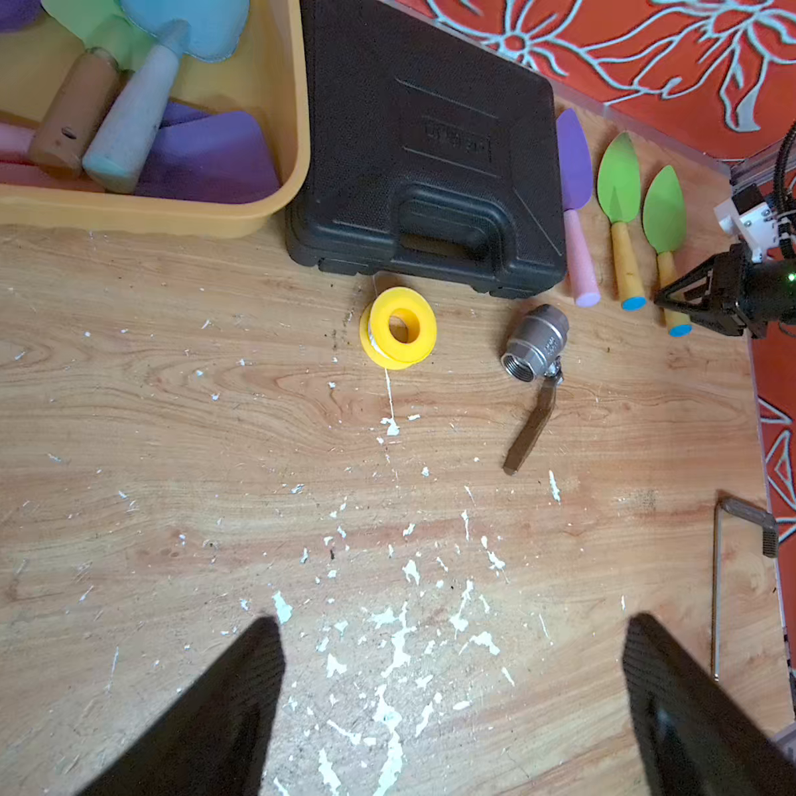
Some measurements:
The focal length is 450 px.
- My hand camera: how far up or down to the yellow storage box at (x=81, y=206) from my aim? No need to be exact. Say it as you would aloud.
- up by sixty-two millimetres
- How far must the jaws travel forward to reach the level of the yellow storage box at (x=81, y=206)? No need to be exact. Say it as you would aloud.
- one hundred seventy-five millimetres
- For the next grasp on the yellow storage box at (x=81, y=206), shift left or shift right?
- left
